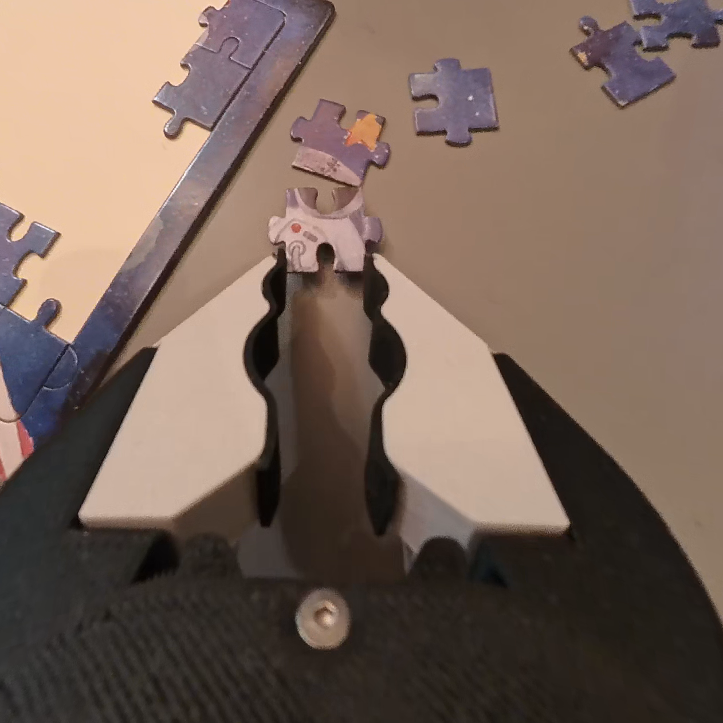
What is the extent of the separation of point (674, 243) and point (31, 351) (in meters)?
0.228

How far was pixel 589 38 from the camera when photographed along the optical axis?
0.583ft

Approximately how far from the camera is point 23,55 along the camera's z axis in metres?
0.164

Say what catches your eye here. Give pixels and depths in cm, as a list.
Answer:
- orange star (340,141): 16.6 cm

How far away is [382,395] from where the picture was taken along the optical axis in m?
0.155

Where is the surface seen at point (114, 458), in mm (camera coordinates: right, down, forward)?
(-39, 14, 71)

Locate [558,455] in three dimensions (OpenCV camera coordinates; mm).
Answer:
(30, 14, 78)

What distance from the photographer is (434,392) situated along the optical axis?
8.7 centimetres

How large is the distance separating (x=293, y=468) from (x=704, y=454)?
130 millimetres

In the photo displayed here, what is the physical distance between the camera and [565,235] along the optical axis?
0.549ft

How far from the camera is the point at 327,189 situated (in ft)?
0.541

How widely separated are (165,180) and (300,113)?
59 mm

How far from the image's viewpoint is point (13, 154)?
159 mm

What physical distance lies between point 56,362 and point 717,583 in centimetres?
21.7

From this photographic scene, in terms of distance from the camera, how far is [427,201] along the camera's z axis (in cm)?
16.6
